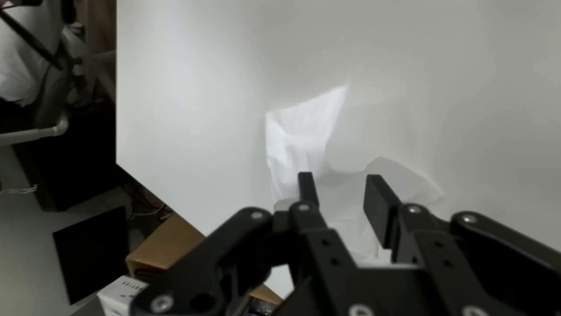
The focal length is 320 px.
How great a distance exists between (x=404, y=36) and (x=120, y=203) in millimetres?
2037

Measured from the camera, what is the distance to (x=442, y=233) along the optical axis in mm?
103

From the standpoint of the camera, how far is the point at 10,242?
1.518 metres

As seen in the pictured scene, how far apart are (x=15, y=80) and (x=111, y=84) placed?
1.583 ft

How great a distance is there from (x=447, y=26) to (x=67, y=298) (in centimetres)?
220.5

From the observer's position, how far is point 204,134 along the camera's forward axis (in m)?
0.408

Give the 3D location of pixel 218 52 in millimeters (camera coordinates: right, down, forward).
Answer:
(-68, -116, 349)

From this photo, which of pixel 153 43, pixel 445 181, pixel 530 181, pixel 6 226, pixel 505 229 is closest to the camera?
pixel 505 229

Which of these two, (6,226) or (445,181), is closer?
(445,181)

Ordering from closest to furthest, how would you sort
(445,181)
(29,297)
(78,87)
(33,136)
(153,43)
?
(445,181)
(153,43)
(33,136)
(78,87)
(29,297)

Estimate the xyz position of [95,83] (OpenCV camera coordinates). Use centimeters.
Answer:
(-94.8, -39.0, 163.9)

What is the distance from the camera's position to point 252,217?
0.117 meters

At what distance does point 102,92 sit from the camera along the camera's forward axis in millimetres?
1709

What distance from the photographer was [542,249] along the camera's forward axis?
0.102 m

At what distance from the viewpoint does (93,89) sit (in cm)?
164.2

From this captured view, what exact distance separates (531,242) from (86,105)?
1.827 meters

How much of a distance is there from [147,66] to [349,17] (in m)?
0.281

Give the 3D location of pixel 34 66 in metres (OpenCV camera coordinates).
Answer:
(-0.846, -0.318, 1.103)

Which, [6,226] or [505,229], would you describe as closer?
[505,229]

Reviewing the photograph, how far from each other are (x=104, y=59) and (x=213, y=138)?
4.554 ft

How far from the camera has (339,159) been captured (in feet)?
1.031

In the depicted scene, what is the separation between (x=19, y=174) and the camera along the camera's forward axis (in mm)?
1565

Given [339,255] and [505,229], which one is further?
[505,229]
